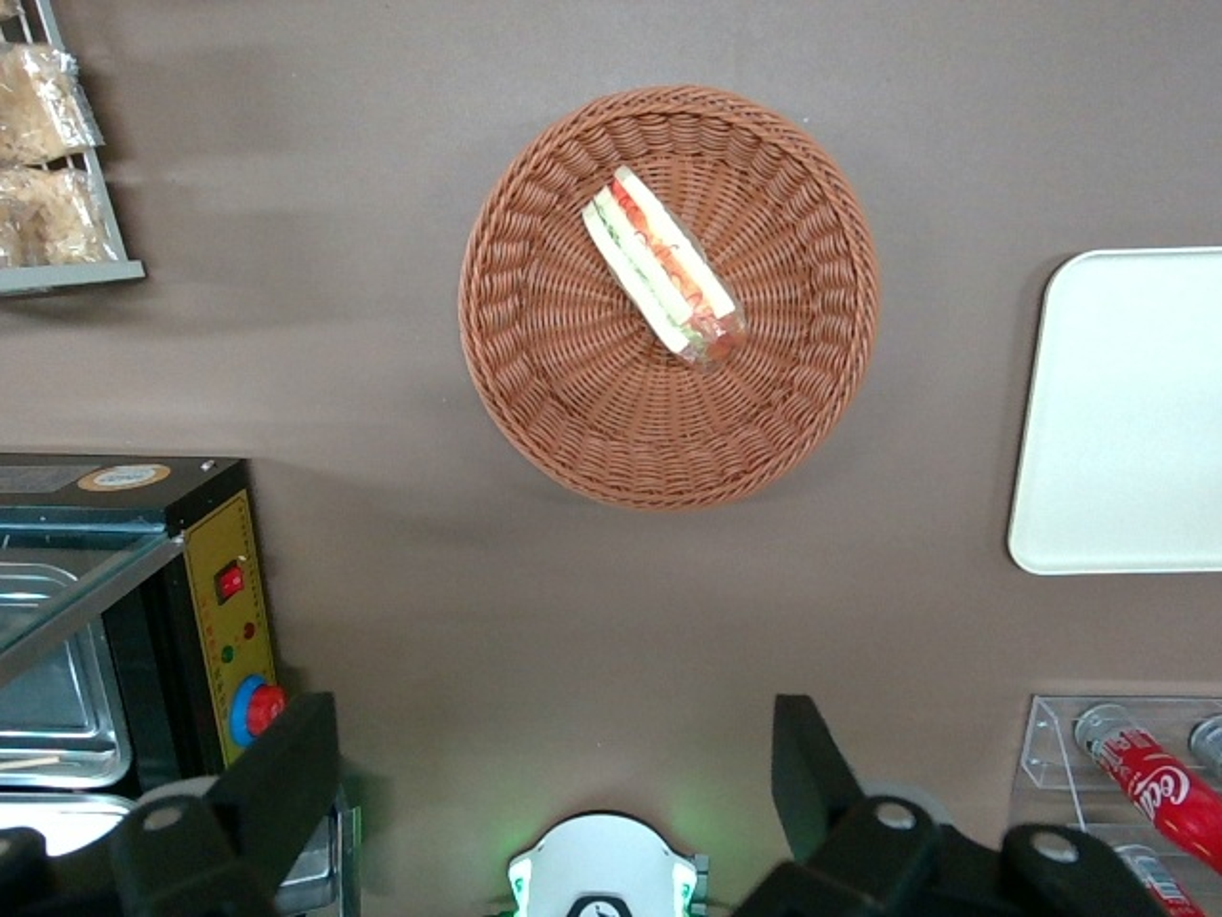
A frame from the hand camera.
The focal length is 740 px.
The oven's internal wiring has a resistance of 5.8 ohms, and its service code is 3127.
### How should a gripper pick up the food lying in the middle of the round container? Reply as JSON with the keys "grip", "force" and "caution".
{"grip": "across the narrow sides", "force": "gentle", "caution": "avoid crushing the soft bread or tearing the wrapper"}

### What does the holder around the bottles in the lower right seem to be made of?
Clear plastic

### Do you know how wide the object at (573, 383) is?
About 290 millimeters.

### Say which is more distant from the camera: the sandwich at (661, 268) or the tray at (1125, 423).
The tray.

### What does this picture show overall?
A robot's view down onto a grey-brown surface with a wrapped sandwich in a round woven basket, surrounded by a small oven, a pale tray, red soda bottles in a clear holder and bagged items on a rack.

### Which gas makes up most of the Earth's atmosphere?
Nitrogen

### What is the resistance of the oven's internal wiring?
5.8 ohms

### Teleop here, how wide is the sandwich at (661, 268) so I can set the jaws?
About 51 millimeters.

